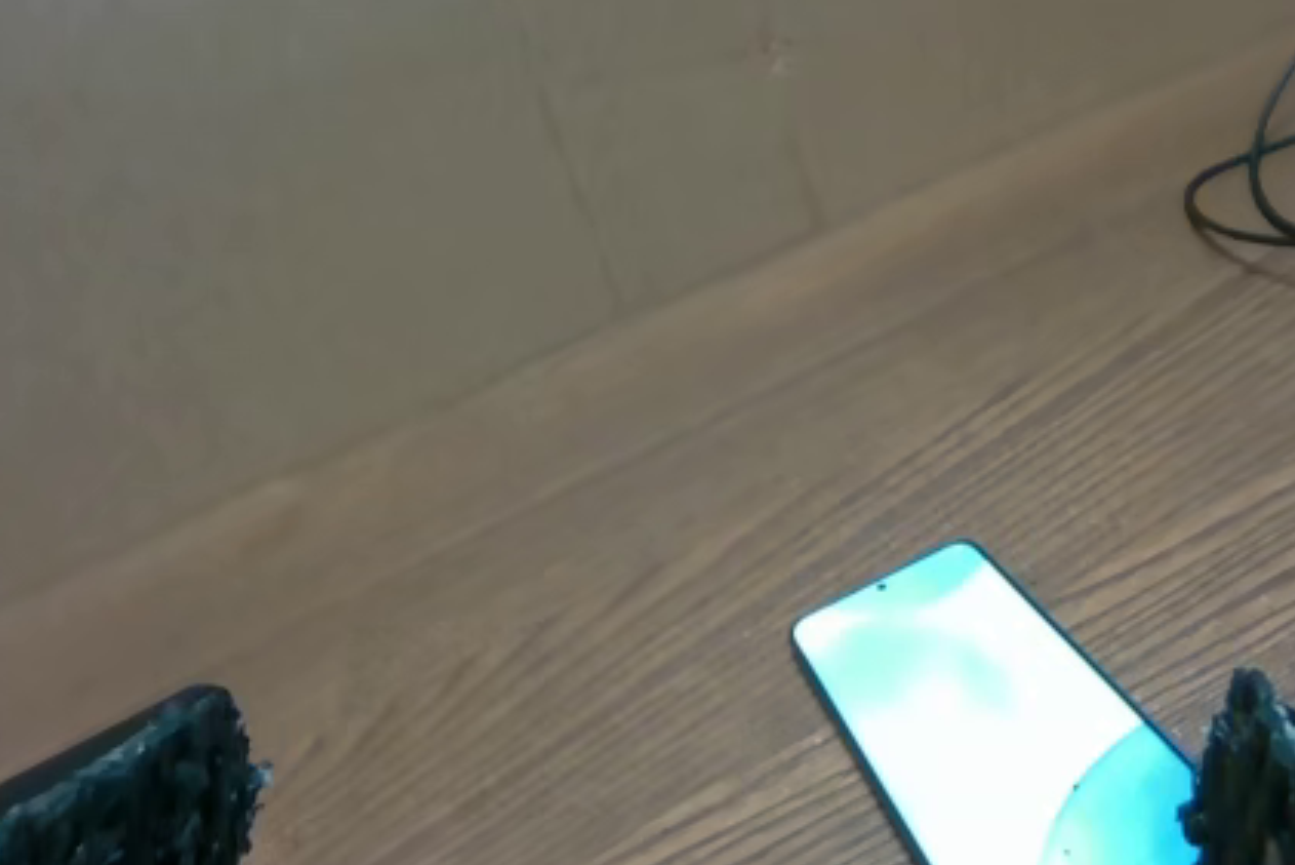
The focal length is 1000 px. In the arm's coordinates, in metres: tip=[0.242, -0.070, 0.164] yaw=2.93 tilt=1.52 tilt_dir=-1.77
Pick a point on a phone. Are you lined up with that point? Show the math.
Phone: at (1032, 777)
Going straight down, the gripper lands: below the picture
Offset right in the picture ≈ 0.035 m
Offset up in the picture ≈ 0.121 m
Picture right, in the arm's axes = (cos(yaw), sin(yaw)) = (cos(2.93), sin(2.93)) = (-0.978, 0.210)
Picture up, in the arm's axes = (-sin(yaw), cos(yaw)) = (-0.210, -0.978)
Move = offset right × picture right + offset up × picture up = 0.035 × (-0.978, 0.210) + 0.121 × (-0.210, -0.978) = (-0.060, -0.111) m
Goal = tip + move = (0.242, -0.070) + (-0.060, -0.111) = (0.182, -0.181) m
Distance to move = √((-0.060)² + (-0.111)²) = 0.126 m
Lined up (within 0.02 m)? 0.126 ≥ 0.02, so no
